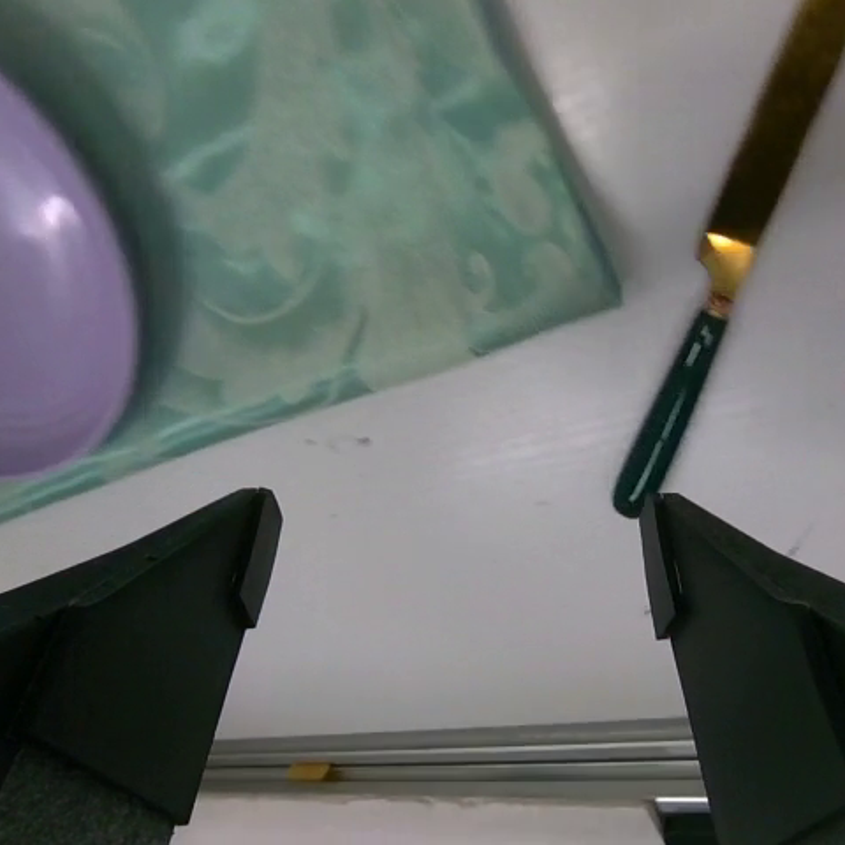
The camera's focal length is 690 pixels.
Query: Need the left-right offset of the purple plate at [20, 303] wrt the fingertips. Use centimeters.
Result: 19.8 cm left.
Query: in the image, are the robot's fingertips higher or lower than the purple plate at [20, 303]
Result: Lower.
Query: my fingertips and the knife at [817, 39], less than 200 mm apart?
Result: Yes.
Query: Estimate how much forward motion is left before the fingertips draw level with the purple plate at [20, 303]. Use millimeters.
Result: 148 mm.
